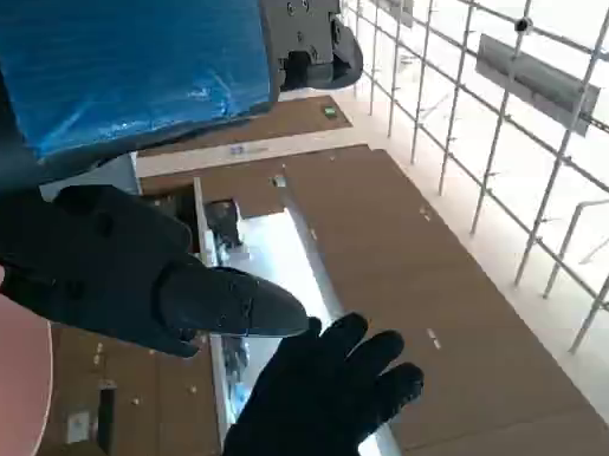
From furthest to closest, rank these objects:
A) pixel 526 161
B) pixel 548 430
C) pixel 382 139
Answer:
1. pixel 382 139
2. pixel 526 161
3. pixel 548 430

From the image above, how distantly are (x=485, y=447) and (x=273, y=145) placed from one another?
10.134ft

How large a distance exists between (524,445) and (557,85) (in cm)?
197.2

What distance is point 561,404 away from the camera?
87.48 inches

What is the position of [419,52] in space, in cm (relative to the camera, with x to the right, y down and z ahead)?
(101.3, -155.4, 409.6)

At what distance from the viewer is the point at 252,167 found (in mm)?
4088

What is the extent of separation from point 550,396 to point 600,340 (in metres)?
0.667

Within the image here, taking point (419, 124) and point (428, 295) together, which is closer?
point (428, 295)

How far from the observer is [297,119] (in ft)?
15.775

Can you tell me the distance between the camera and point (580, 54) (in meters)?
2.585

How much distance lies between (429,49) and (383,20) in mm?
887

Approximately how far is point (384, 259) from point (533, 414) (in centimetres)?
118.7

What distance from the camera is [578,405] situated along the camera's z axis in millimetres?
2218

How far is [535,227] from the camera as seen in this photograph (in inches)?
121.33

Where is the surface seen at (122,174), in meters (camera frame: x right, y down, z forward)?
(-0.431, -0.128, 1.077)

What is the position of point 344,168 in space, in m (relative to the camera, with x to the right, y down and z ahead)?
(0.333, -0.500, 3.884)

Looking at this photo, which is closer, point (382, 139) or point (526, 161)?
point (526, 161)

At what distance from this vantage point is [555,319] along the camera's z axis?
110.22 inches

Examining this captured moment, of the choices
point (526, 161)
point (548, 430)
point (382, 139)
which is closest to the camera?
point (548, 430)

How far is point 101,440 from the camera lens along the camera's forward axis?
2.124 meters

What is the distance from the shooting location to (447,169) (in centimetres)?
391.7

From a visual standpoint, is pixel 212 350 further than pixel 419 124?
No

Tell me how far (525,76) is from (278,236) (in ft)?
6.453
